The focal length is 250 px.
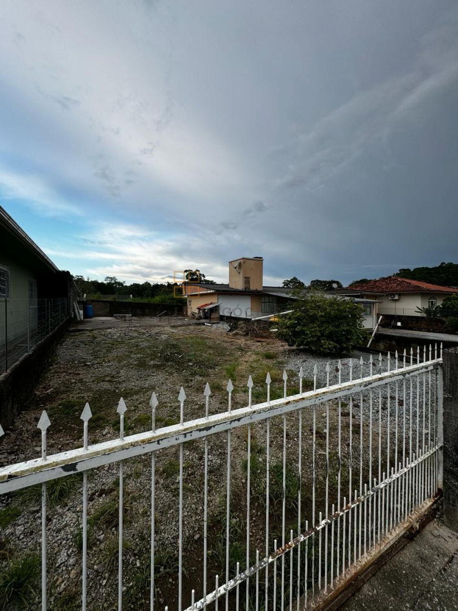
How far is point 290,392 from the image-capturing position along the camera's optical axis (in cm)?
484

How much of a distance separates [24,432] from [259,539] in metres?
3.56

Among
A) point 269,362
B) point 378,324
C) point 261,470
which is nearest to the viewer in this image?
point 261,470

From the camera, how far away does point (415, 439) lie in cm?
379

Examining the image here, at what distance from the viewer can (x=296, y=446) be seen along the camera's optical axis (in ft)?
10.9

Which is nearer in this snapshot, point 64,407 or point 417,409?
point 417,409

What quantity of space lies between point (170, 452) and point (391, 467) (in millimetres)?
2758

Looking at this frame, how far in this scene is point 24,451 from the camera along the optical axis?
123 inches

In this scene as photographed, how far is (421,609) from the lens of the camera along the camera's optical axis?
1585 mm

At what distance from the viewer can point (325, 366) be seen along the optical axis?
7074 millimetres

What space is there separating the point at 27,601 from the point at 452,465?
3.45m

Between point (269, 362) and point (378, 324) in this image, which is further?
point (378, 324)

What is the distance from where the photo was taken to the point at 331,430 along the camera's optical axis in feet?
12.0

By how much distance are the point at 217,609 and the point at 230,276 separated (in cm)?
2398

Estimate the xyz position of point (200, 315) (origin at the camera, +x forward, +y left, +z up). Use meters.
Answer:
(22.80, 2.61, -0.88)

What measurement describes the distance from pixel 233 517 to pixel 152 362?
557 cm

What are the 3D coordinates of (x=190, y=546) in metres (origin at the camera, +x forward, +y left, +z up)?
(2.03, 0.31, -1.96)

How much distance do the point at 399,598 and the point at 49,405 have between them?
523cm

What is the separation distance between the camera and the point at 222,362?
24.5 ft

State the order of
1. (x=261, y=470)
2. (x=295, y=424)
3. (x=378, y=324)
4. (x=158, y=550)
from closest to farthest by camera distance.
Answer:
(x=158, y=550), (x=261, y=470), (x=295, y=424), (x=378, y=324)

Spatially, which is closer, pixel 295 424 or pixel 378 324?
pixel 295 424

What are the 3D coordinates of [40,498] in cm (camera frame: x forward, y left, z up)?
(253, 192, -197)

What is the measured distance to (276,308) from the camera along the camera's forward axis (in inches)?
868
